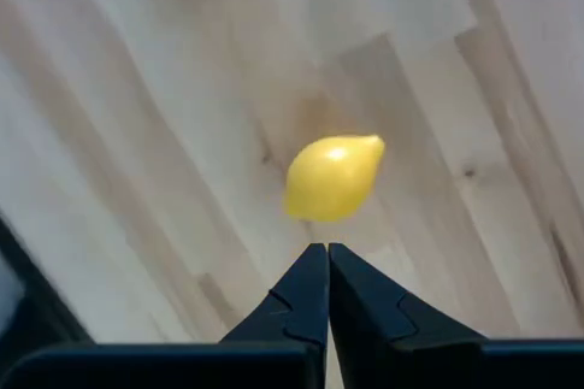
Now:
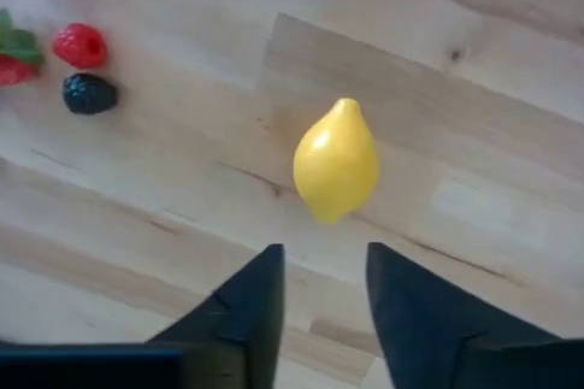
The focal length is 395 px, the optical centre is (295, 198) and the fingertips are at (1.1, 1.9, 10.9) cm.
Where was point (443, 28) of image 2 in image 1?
[473, 146]
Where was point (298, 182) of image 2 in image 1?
[292, 169]
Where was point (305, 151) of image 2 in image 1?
[317, 152]
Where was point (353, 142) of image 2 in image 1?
[359, 175]
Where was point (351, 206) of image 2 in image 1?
[317, 218]
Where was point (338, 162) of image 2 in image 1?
[337, 180]
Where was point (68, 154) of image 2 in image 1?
out of view
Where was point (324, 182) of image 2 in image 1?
[313, 186]
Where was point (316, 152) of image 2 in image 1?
[326, 160]
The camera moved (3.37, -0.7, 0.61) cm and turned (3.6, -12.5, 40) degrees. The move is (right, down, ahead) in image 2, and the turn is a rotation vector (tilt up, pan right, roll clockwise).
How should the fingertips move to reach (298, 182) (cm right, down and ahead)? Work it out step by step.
Same point in image 1: (292, 169)
Lens distortion: small
Without the rotation = (292, 169) rotated by (-3.6, 12.5, -40) degrees = (362, 171)
Disparity in x = 362 − 298 = 64 px
Pixels from centre = 362 − 295 = 67 px
Depth = (focal length × move right − pixels from centre × move ahead) / disparity = (395 × 3.37 − 67 × 0.61) / 64 = (1331.15 − 40.87) / 64 = 1290.28 / 64 = 20.2 cm
Right of the camera = (x − centre x) × depth / focal length = (298 − 295) × 20.2 / 395 = 0.2 cm
Down from the camera = (y − centre y) × depth / focal length = (182 − 198) × 20.2 / 395 = -0.8 cm
Offset = (right, down, depth) − fingertips = (0.2, -0.8, 20.2) − (1.1, 1.9, 10.9) = (-0.9, -2.7, 9.3) cm
Between the fingers? no
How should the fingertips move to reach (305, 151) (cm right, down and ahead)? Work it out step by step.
Same point in image 1: (317, 152)
Lens distortion: small
Without the rotation = (317, 152) rotated by (-3.6, 12.5, -40) degrees = (371, 141)
Disparity in x = 371 − 305 = 66 px
Pixels from centre = 371 − 295 = 76 px
Depth = (focal length × move right − pixels from centre × move ahead) / disparity = (395 × 3.37 − 76 × 0.61) / 66 = (1331.15 − 46.36) / 66 = 1284.79 / 66 = 19.5 cm
Right of the camera = (x − centre x) × depth / focal length = (305 − 295) × 19.5 / 395 = 0.5 cm
Down from the camera = (y − centre y) × depth / focal length = (151 − 198) × 19.5 / 395 = -2.3 cm
Offset = (right, down, depth) − fingertips = (0.5, -2.3, 19.5) − (1.1, 1.9, 10.9) = (-0.6, -4.2, 8.6) cm
Between the fingers? no
